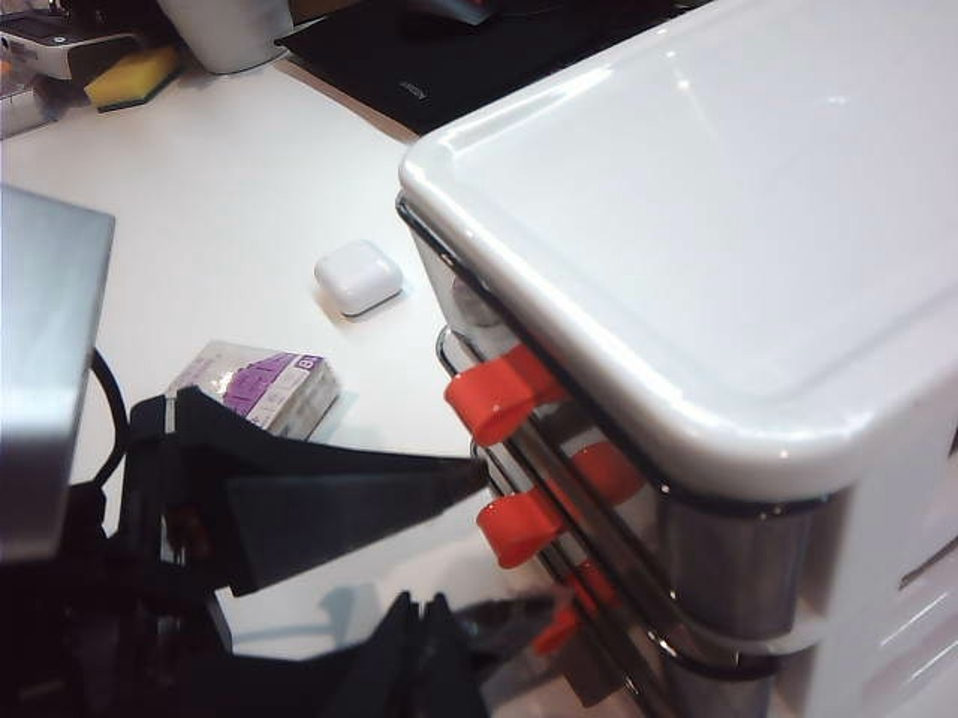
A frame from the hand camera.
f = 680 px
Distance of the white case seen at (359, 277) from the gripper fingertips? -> 0.312 meters.
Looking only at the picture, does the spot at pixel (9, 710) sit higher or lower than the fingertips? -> Lower.
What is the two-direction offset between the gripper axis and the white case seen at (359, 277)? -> Left: 0.070 meters and down: 0.083 meters.
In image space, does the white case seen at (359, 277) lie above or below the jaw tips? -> Above.
